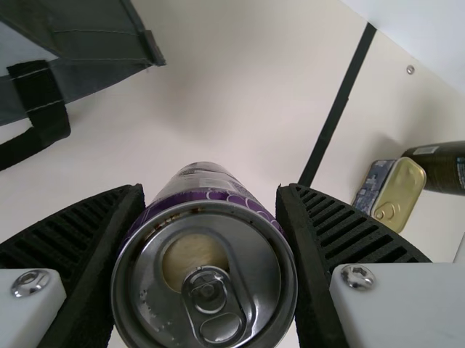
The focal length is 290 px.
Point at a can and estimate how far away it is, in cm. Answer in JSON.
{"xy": [237, 304], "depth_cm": 8.1}
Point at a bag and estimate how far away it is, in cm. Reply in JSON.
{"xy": [67, 50], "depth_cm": 17.3}
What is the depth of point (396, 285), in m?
0.062
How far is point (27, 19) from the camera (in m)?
0.149
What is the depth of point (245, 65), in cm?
35.9
